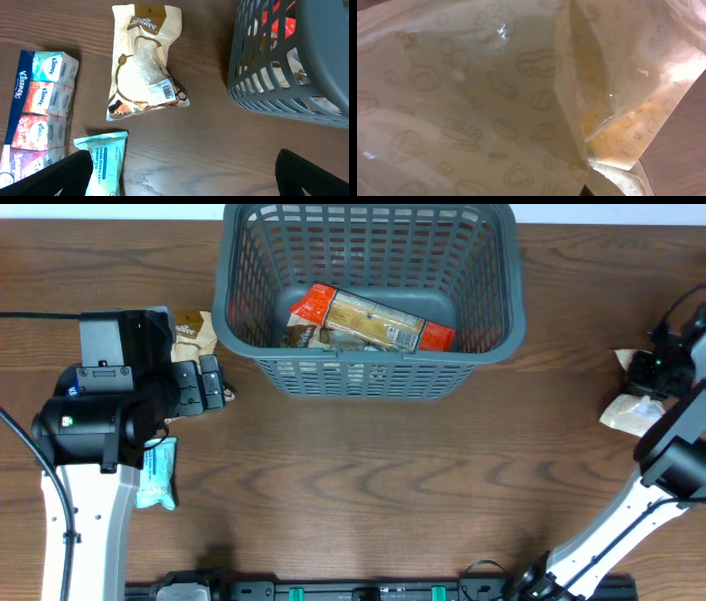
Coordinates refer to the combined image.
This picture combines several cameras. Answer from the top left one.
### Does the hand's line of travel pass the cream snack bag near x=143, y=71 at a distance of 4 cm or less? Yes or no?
no

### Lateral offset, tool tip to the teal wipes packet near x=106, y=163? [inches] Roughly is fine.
It's 4 in to the left.

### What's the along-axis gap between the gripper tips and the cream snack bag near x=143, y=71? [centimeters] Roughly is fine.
About 25 cm.

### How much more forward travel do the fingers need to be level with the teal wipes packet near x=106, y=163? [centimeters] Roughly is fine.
Roughly 14 cm ahead of the tips.

